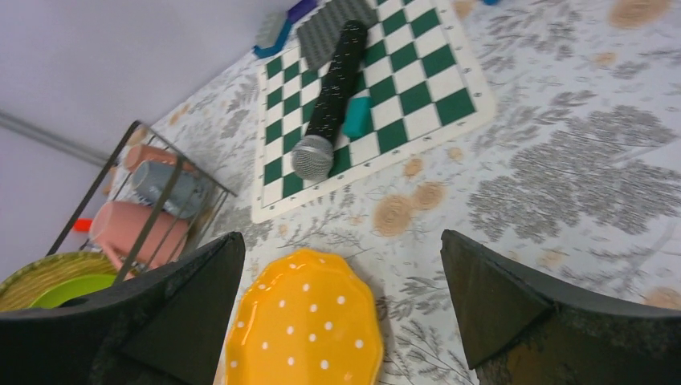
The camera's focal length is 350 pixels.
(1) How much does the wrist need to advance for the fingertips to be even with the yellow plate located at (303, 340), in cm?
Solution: ~3.0 centimetres.
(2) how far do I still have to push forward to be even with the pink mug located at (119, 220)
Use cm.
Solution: ~18.5 centimetres.
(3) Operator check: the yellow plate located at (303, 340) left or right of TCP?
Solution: Left.
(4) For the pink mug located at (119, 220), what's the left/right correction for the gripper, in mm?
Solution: Left 296 millimetres.
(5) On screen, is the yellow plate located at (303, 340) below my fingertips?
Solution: Yes.
